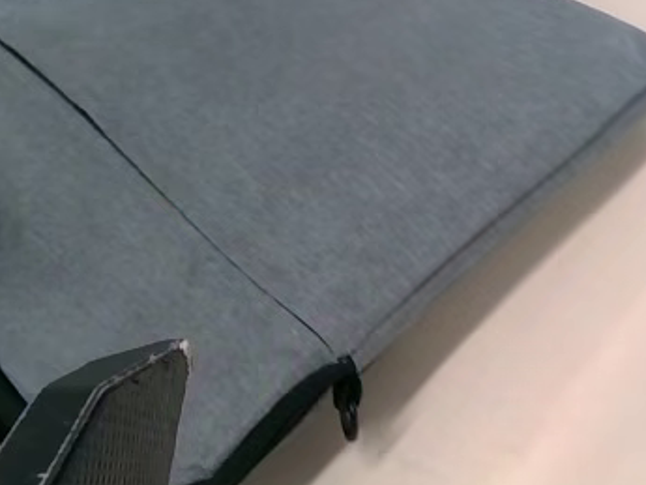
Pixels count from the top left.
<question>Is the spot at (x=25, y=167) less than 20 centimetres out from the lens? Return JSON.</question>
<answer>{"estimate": false}</answer>
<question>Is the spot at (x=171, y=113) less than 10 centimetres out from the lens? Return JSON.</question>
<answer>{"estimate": false}</answer>
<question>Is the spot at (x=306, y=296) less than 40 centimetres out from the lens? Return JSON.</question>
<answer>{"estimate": true}</answer>
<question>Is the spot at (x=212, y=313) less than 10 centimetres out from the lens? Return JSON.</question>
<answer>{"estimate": false}</answer>
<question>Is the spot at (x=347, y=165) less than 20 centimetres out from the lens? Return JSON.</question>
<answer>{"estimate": false}</answer>
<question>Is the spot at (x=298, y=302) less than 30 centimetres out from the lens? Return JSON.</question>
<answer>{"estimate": true}</answer>
